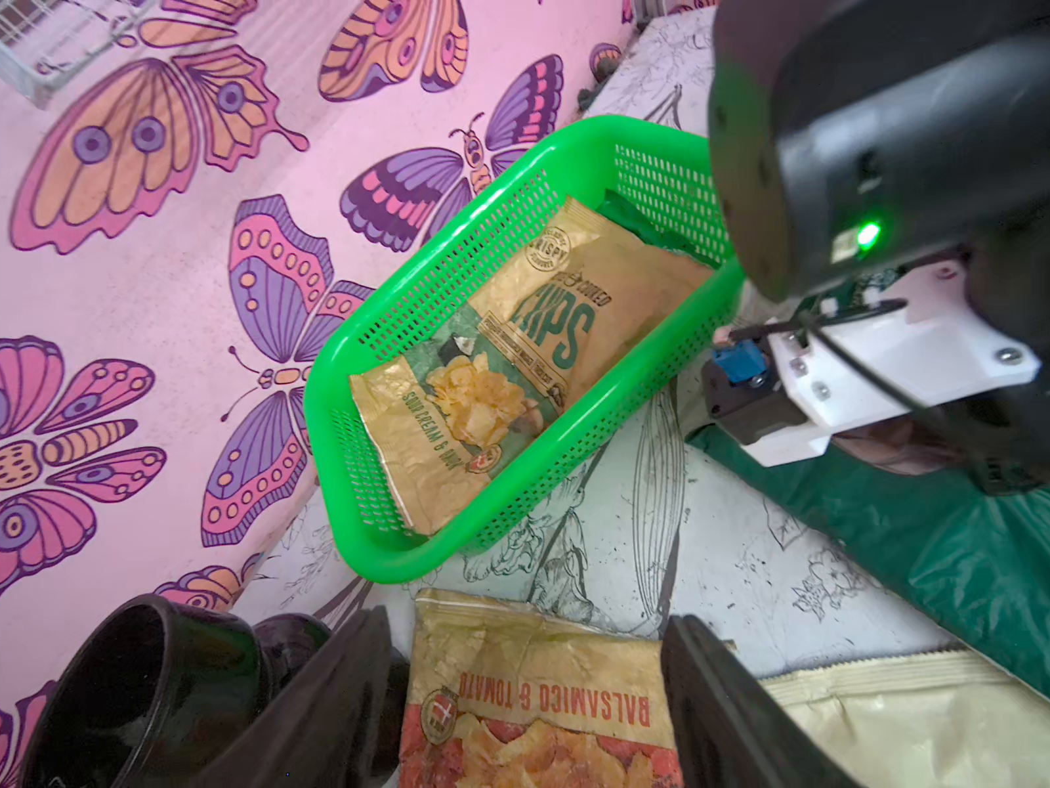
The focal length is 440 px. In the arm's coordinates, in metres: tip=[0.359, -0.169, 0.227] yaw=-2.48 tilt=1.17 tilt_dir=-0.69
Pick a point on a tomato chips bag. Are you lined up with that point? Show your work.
Tomato chips bag: pixel (536, 699)
Going straight down, the gripper lands at: (700, 699)
Gap right in the image ≈ -0.092 m
Gap up in the image ≈ 0.002 m
Image right, in the arm's axes = (cos(yaw), sin(yaw)) = (cos(-2.48), sin(-2.48)) = (-0.789, -0.614)
Image up, in the arm's axes = (-sin(yaw), cos(yaw)) = (0.614, -0.789)
Move = gap right × image right + gap up × image up = -0.092 × (-0.789, -0.614) + 0.002 × (0.614, -0.789) = (0.074, 0.055) m
Goal = tip + move = (0.359, -0.169) + (0.074, 0.055) = (0.433, -0.114) m
Distance to move = √(0.074² + 0.055²) = 0.092 m
Lined up (within 0.02 m)? 0.092 ≥ 0.02, so no
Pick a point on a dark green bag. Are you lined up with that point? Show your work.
Dark green bag: pixel (1043, 572)
Going straight down, the gripper lands at: (700, 699)
Gap right in the image ≈ 0.159 m
Gap up in the image ≈ 0.036 m
Image right, in the arm's axes = (cos(yaw), sin(yaw)) = (cos(-2.48), sin(-2.48)) = (-0.789, -0.614)
Image up, in the arm's axes = (-sin(yaw), cos(yaw)) = (0.614, -0.789)
Move = gap right × image right + gap up × image up = 0.159 × (-0.789, -0.614) + 0.036 × (0.614, -0.789) = (-0.103, -0.126) m
Goal = tip + move = (0.359, -0.169) + (-0.103, -0.126) = (0.256, -0.295) m
Distance to move = √((-0.103)² + (-0.126)²) = 0.163 m
Lined up (within 0.02 m)? 0.163 ≥ 0.02, so no
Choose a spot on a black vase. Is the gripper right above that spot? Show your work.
Black vase: pixel (173, 677)
Going straight down, the gripper lands at: (700, 699)
Gap right in the image ≈ -0.192 m
Gap up in the image ≈ 0.005 m
Image right, in the arm's axes = (cos(yaw), sin(yaw)) = (cos(-2.48), sin(-2.48)) = (-0.789, -0.614)
Image up, in the arm's axes = (-sin(yaw), cos(yaw)) = (0.614, -0.789)
Move = gap right × image right + gap up × image up = -0.192 × (-0.789, -0.614) + 0.005 × (0.614, -0.789) = (0.155, 0.114) m
Goal = tip + move = (0.359, -0.169) + (0.155, 0.114) = (0.514, -0.055) m
Distance to move = √(0.155² + 0.114²) = 0.192 m
Lined up (within 0.02 m)? 0.192 ≥ 0.02, so no
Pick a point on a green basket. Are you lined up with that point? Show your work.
Green basket: pixel (632, 157)
Going straight down, the gripper lands at: (700, 699)
Gap right in the image ≈ 0.043 m, after correcting for the viewing angle (in raw pixels, the point is left of the landing spot)
Gap up in the image ≈ 0.352 m
Image right, in the arm's axes = (cos(yaw), sin(yaw)) = (cos(-2.48), sin(-2.48)) = (-0.789, -0.614)
Image up, in the arm's axes = (-sin(yaw), cos(yaw)) = (0.614, -0.789)
Move = gap right × image right + gap up × image up = 0.043 × (-0.789, -0.614) + 0.352 × (0.614, -0.789) = (0.182, -0.304) m
Goal = tip + move = (0.359, -0.169) + (0.182, -0.304) = (0.541, -0.473) m
Distance to move = √(0.182² + (-0.304)²) = 0.354 m
Lined up (within 0.02 m)? 0.354 ≥ 0.02, so no
